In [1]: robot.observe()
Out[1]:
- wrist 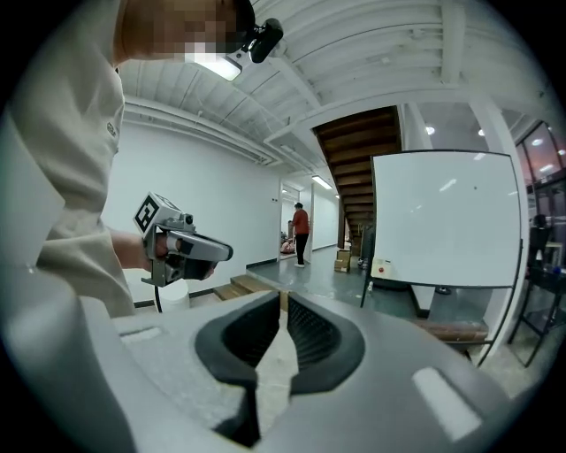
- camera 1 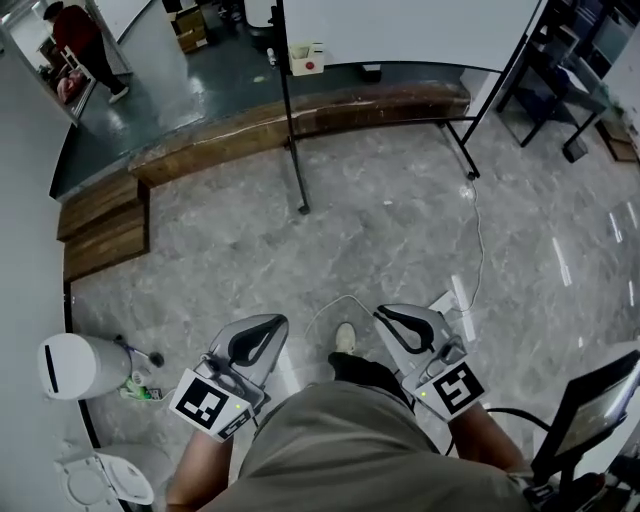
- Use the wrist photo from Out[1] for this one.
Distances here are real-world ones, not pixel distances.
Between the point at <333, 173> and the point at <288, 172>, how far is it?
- 1.41 meters
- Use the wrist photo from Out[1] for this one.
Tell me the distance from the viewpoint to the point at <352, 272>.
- Roughly 2.41 meters.
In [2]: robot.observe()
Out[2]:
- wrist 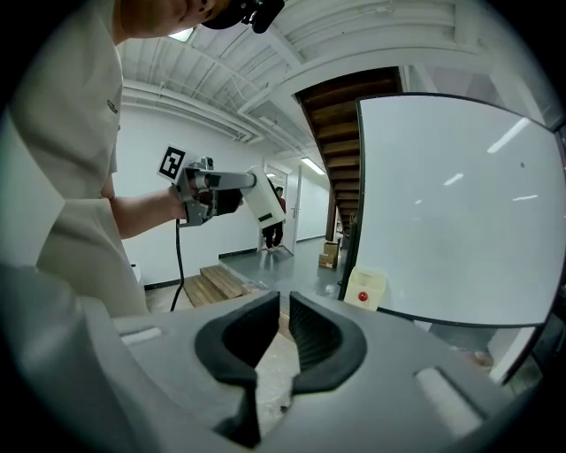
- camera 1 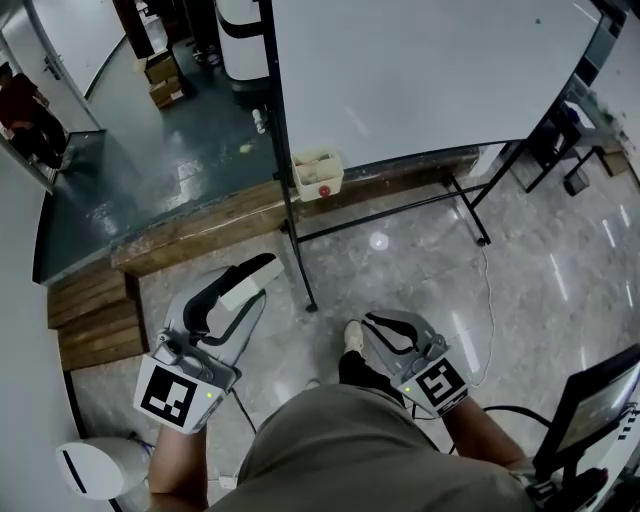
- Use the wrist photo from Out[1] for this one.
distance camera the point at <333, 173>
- The camera is 2.44 meters from the point at <333, 173>.
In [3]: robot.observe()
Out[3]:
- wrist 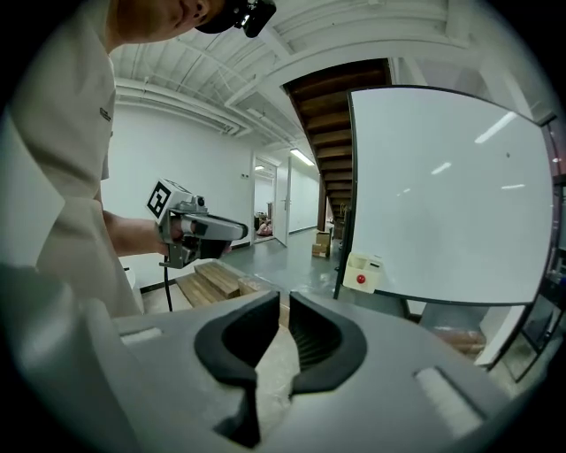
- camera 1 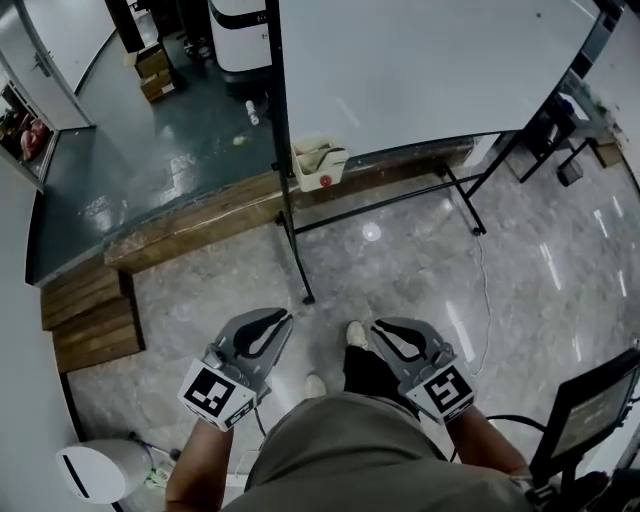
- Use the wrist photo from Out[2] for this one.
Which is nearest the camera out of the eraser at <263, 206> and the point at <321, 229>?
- The eraser at <263, 206> is closest.
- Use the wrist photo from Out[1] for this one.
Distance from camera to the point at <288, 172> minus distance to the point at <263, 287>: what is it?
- About 1.52 meters further away.
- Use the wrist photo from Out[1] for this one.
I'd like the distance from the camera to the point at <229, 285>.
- I'd say 2.11 meters.
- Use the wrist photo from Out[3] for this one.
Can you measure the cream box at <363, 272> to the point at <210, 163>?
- The distance is about 2.46 meters.
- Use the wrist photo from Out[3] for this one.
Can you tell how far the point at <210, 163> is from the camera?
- 1.96 meters or so.
